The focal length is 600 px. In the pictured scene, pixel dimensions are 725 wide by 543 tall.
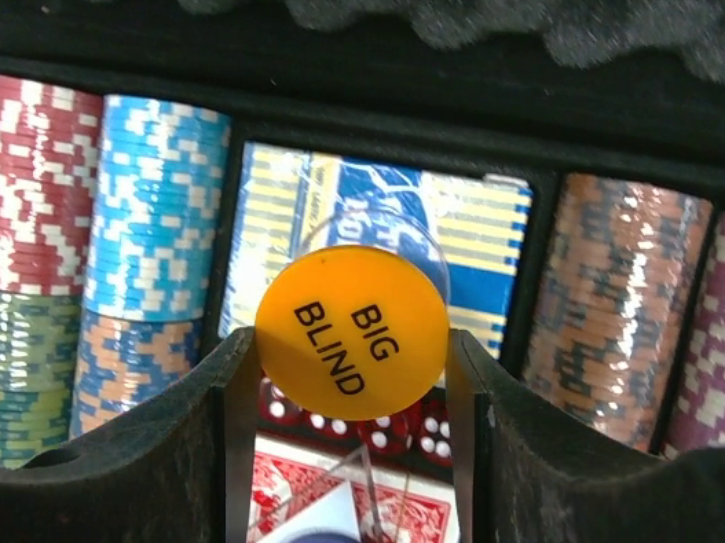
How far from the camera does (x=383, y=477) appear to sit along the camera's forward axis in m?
0.195

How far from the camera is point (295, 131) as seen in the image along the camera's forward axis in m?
0.186

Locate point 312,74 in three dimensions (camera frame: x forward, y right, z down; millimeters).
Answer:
(172, -14, -57)

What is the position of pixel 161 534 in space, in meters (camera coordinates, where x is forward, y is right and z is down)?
(0.075, -0.025, 0.033)

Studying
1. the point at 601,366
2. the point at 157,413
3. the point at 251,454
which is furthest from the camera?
the point at 601,366

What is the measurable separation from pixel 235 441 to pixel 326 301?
1.58 inches

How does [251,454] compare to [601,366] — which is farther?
[601,366]

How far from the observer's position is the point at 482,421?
0.092 m

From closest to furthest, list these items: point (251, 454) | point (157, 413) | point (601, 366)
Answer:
point (157, 413)
point (251, 454)
point (601, 366)

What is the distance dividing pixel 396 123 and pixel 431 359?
68 mm

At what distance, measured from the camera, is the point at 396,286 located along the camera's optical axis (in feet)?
0.450

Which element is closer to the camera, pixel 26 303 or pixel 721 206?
pixel 721 206

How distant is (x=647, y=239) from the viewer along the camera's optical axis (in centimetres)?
15.1

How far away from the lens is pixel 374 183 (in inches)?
7.17

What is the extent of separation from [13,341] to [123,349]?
41mm

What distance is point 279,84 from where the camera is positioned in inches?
6.98

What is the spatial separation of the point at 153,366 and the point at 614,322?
0.138 m

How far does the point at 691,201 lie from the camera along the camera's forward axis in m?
0.150

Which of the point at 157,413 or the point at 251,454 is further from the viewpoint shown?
the point at 251,454

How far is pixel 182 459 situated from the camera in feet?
0.272

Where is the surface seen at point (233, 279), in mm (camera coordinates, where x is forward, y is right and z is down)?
(196, -42, 3)

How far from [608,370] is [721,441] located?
1.38 inches

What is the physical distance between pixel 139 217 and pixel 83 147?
0.120 ft
